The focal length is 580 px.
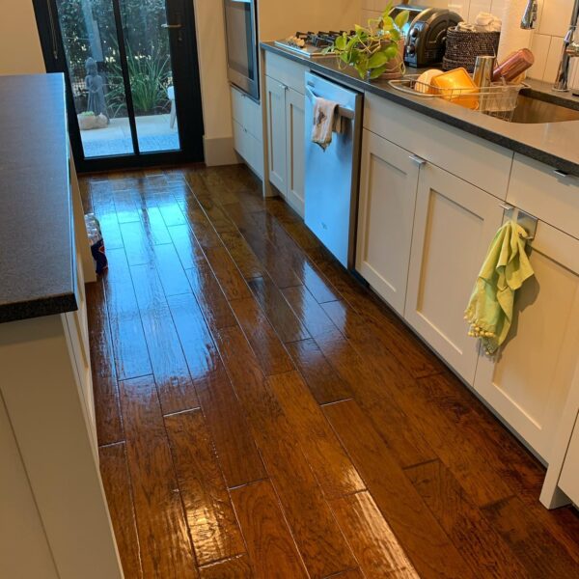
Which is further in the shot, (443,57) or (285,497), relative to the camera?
(443,57)

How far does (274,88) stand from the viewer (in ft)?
11.1

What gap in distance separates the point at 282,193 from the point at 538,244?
7.43 ft

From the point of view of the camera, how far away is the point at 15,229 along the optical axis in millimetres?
1085

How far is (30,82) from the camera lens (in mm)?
2523

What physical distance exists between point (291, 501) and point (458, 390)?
765 millimetres

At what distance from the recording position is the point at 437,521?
5.13ft

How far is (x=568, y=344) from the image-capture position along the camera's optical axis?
1.45 m

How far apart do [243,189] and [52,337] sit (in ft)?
10.3

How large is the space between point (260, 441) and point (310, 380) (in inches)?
13.8

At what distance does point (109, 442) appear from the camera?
6.00ft

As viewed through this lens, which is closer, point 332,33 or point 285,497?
point 285,497

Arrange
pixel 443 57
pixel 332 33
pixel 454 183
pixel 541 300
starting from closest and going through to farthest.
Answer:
pixel 541 300 → pixel 454 183 → pixel 443 57 → pixel 332 33

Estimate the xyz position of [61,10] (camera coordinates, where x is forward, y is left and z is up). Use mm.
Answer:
(3814, 1499, 1835)

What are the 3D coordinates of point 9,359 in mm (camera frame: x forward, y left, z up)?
(921, 445, -111)

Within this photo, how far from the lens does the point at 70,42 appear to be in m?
3.93

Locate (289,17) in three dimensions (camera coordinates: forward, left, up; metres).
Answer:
(3.45, 0.00, 1.61)

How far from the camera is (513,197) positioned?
155 centimetres

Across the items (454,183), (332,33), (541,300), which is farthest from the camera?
(332,33)

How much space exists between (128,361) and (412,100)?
1395 mm

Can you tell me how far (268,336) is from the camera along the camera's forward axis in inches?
92.7

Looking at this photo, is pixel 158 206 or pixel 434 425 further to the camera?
pixel 158 206

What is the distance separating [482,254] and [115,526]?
4.23 ft
